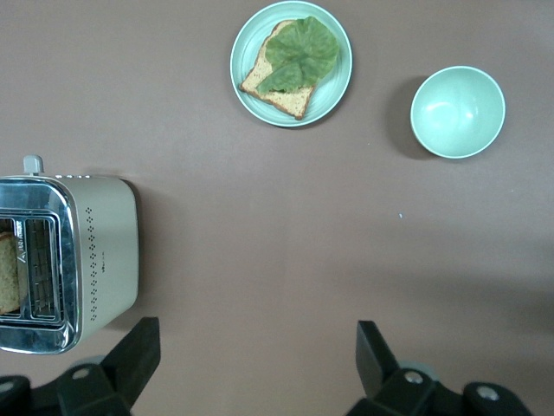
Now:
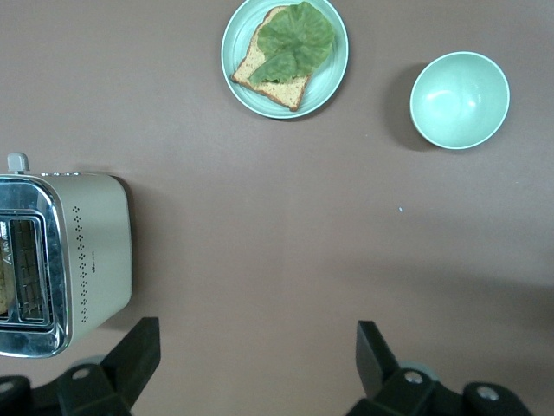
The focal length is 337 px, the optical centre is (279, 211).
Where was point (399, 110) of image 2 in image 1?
[400, 120]
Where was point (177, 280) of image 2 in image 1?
[182, 282]
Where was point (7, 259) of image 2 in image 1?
[21, 257]
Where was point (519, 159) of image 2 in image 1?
[515, 169]
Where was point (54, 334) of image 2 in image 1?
[63, 332]
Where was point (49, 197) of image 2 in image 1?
[64, 197]
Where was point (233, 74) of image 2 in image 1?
[241, 84]
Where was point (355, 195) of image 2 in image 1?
[357, 201]
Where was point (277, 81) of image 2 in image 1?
[283, 91]
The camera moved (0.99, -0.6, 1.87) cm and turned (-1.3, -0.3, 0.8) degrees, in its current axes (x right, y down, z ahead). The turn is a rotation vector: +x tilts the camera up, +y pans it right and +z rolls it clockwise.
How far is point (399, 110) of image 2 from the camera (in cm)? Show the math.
In image 1: (400, 120)
Lens distortion: small
With the camera's turn undone = (400, 120) rotated by (1.3, 0.3, -0.8) degrees = (401, 110)
Disparity in x = 401 - 399 = 2 px, too small to triangulate
Depth ≈ 53.8 cm
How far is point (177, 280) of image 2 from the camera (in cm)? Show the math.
In image 1: (182, 282)
Lens distortion: small
With the camera's turn undone = (182, 282) rotated by (1.3, 0.3, -0.8) degrees = (185, 275)
Disparity in x = 185 - 177 = 8 px, too small to triangulate
Depth ≈ 61.1 cm
